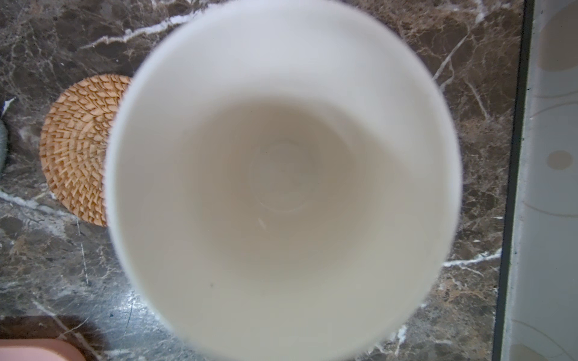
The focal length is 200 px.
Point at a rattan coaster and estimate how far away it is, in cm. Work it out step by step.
Position in the image: (79, 119)
Opposite edges: (68, 209), (90, 77)
Size in pixels = sqrt((90 - 68)^2 + (209 - 77)^2) = 134 px
Actual size: about 9.3 cm
Distance from the camera = focal length * actual size / size in pixels = 200 * 9.3 / 134 = 13.9 cm
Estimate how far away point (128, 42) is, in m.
0.15
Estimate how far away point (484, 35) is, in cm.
16.8
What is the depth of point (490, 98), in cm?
17.2
